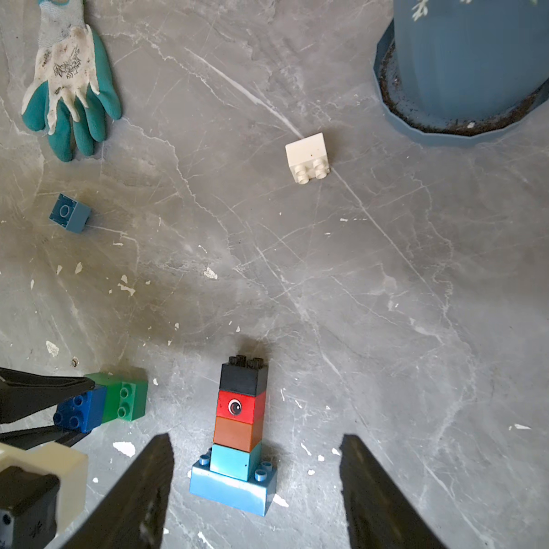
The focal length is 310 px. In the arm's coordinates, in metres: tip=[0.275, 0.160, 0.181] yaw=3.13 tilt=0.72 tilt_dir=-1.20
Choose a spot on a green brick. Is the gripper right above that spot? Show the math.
Green brick: at (128, 399)
Where the gripper would land: (317, 382)
Offset right in the picture ≈ -0.168 m
Offset up in the picture ≈ -0.019 m
Picture right, in the arm's axes = (cos(yaw), sin(yaw)) = (cos(3.13), sin(3.13)) = (-1.000, 0.012)
Picture up, in the arm's axes = (-sin(yaw), cos(yaw)) = (-0.012, -1.000)
Move = offset right * picture right + offset up * picture up = -0.168 * (-1.000, 0.012) + (-0.019) * (-0.012, -1.000) = (0.168, 0.017) m
Target = tip + move = (0.275, 0.160) + (0.168, 0.017) = (0.443, 0.177) m
Length of the move = sqrt(0.168^2 + 0.017^2) = 0.169 m
Lined up (within 0.02 m)? 0.169 >= 0.02, so no
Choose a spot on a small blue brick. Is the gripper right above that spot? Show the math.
Small blue brick: at (69, 213)
Where the gripper would land: (317, 382)
Offset right in the picture ≈ -0.265 m
Offset up in the picture ≈ 0.161 m
Picture right, in the arm's axes = (cos(yaw), sin(yaw)) = (cos(3.13), sin(3.13)) = (-1.000, 0.012)
Picture up, in the arm's axes = (-sin(yaw), cos(yaw)) = (-0.012, -1.000)
Move = offset right * picture right + offset up * picture up = -0.265 * (-1.000, 0.012) + 0.161 * (-0.012, -1.000) = (0.263, -0.164) m
Target = tip + move = (0.275, 0.160) + (0.263, -0.164) = (0.538, -0.004) m
Length of the move = sqrt(0.263^2 + (-0.164)^2) = 0.310 m
Lined up (within 0.02 m)? 0.310 >= 0.02, so no
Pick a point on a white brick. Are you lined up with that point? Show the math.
White brick: at (309, 157)
Where the gripper would land: (317, 382)
Offset right in the picture ≈ 0.003 m
Offset up in the picture ≈ 0.171 m
Picture right, in the arm's axes = (cos(yaw), sin(yaw)) = (cos(3.13), sin(3.13)) = (-1.000, 0.012)
Picture up, in the arm's axes = (-sin(yaw), cos(yaw)) = (-0.012, -1.000)
Move = offset right * picture right + offset up * picture up = 0.003 * (-1.000, 0.012) + 0.171 * (-0.012, -1.000) = (-0.005, -0.171) m
Target = tip + move = (0.275, 0.160) + (-0.005, -0.171) = (0.270, -0.011) m
Length of the move = sqrt((-0.005)^2 + (-0.171)^2) = 0.171 m
Lined up (within 0.02 m)? 0.171 >= 0.02, so no
